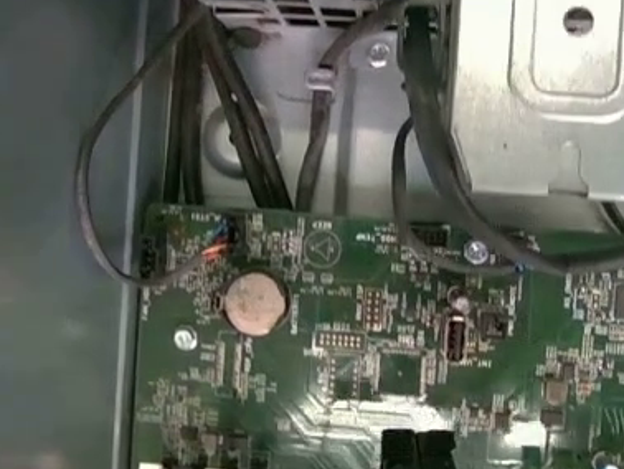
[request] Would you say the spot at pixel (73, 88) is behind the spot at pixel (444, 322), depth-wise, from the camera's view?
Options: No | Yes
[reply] No
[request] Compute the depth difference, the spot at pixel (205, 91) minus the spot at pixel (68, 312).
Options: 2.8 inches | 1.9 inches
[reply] 1.9 inches
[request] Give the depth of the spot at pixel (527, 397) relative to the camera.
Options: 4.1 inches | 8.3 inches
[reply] 8.3 inches
